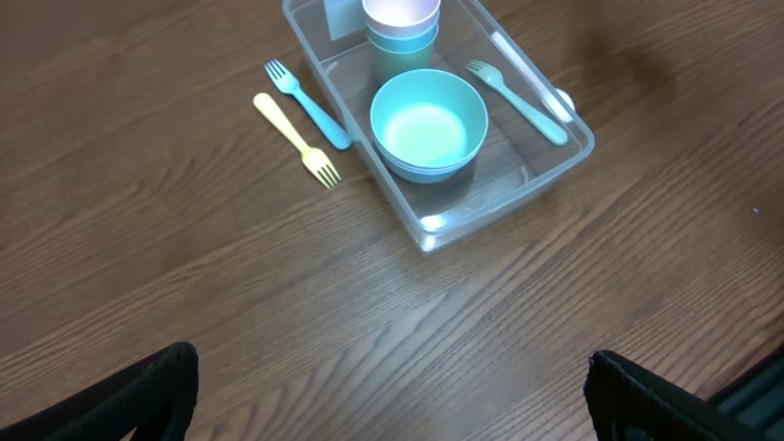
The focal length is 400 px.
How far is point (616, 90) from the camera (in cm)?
49.1
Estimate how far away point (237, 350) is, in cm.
38.7
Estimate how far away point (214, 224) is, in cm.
43.6
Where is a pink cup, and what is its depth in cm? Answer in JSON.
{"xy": [401, 18], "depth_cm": 38.1}
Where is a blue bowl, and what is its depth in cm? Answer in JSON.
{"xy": [429, 110], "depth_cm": 45.8}
